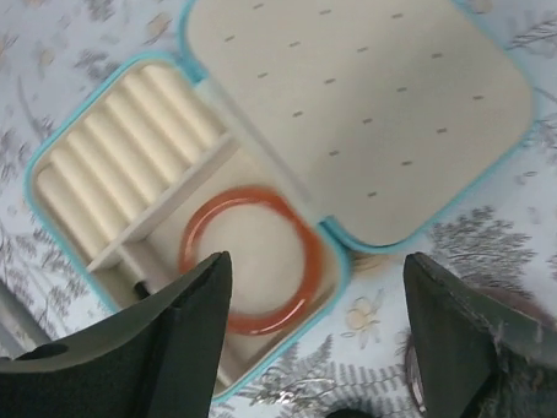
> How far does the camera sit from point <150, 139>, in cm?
24.7 cm.
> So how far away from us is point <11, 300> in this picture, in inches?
12.3 in.
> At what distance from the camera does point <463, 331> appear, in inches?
3.4 in.
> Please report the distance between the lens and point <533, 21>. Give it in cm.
21.3 cm.
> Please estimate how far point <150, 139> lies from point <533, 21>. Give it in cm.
19.4 cm.
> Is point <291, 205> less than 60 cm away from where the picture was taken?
Yes.
